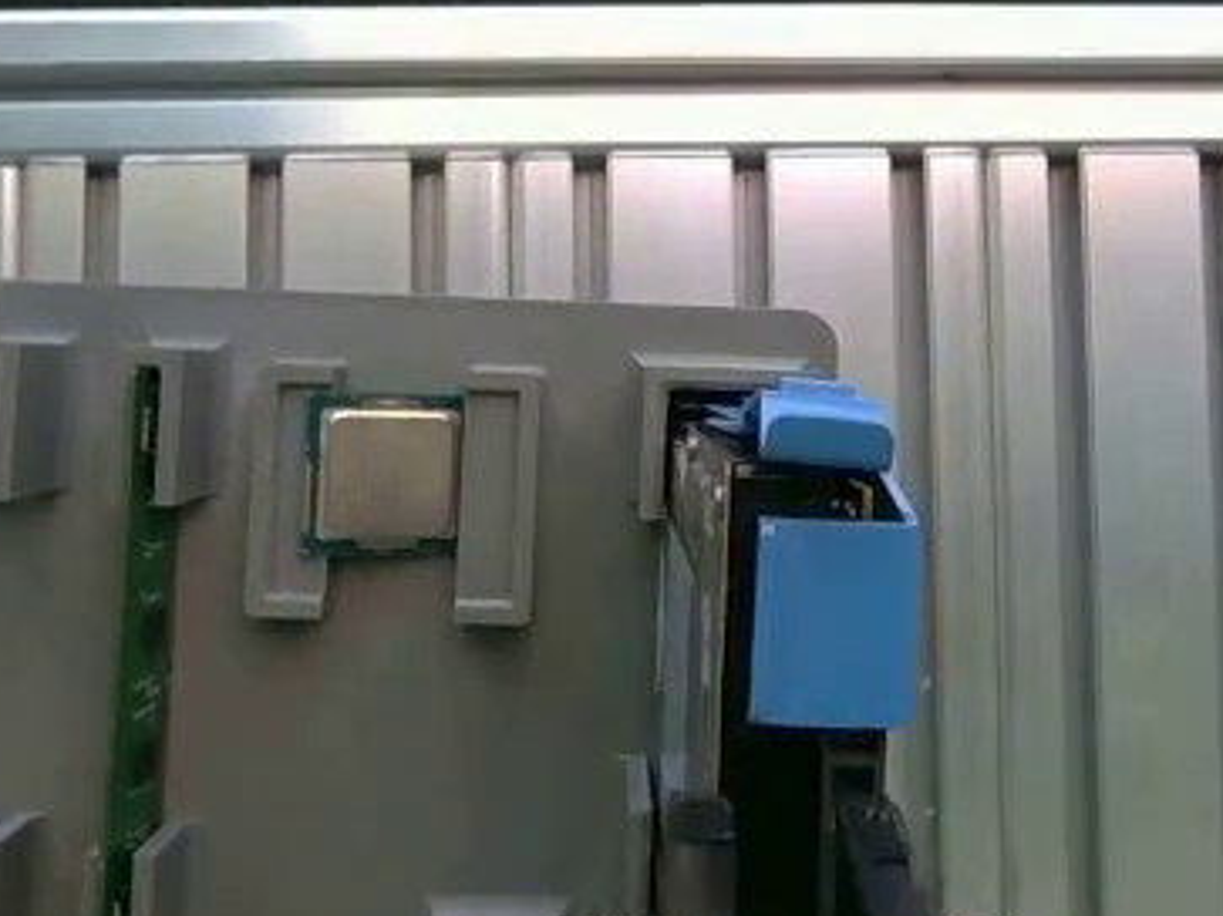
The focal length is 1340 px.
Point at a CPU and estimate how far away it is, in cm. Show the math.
Position in the image: (389, 476)
Edge pixels: (387, 405), (387, 550)
Apparent size = 550 - 405 = 145 px
True size ≈ 3.3 cm
Depth = focal length · true size / apparent size = 1340 · 3.3 / 145 = 30.5 cm
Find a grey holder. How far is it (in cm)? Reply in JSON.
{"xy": [301, 772], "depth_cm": 30.7}
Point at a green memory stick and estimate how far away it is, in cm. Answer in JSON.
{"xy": [146, 604], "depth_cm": 29.2}
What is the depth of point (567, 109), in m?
0.329
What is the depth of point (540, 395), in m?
0.309
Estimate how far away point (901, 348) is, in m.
0.331
